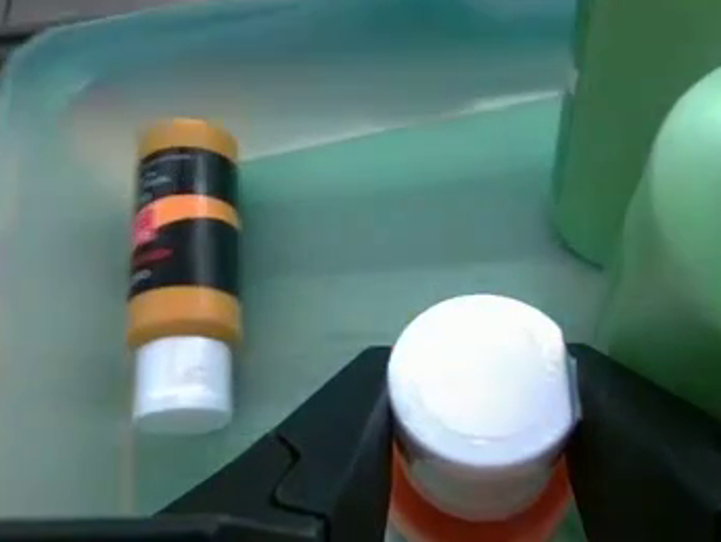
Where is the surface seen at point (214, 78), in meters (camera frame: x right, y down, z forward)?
(-0.056, -0.075, 0.266)

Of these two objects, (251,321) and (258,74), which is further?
(258,74)

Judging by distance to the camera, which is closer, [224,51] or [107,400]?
[107,400]

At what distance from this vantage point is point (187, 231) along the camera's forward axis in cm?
21.4

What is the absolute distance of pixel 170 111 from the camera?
27.2cm

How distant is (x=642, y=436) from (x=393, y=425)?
0.114 feet

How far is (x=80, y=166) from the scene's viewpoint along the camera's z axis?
25.8cm

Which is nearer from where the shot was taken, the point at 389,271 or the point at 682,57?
the point at 682,57

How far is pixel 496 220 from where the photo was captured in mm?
234

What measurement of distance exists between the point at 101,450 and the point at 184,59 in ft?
0.47

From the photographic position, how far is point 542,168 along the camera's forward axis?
240 mm

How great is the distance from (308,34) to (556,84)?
9.7 cm

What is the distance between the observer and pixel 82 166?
0.26 meters

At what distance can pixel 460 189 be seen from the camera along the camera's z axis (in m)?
0.24

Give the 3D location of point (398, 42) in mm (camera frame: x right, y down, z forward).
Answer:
(15, -87, 256)

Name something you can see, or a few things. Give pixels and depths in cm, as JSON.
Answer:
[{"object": "white cap", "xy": [469, 375], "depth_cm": 9.4}, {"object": "orange-and-black bottle", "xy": [184, 264], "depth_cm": 20.8}]

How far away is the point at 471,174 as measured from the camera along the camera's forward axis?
0.800 feet

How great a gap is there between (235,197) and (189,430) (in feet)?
0.26
